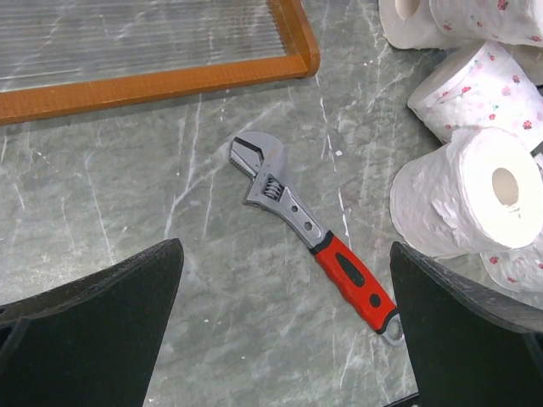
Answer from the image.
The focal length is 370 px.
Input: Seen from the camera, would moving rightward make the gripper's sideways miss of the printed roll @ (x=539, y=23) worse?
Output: no
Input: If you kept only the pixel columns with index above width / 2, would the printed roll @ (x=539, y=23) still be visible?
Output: yes
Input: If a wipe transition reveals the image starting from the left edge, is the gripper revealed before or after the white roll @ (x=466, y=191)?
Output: before
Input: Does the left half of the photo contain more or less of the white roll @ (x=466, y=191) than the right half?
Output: less
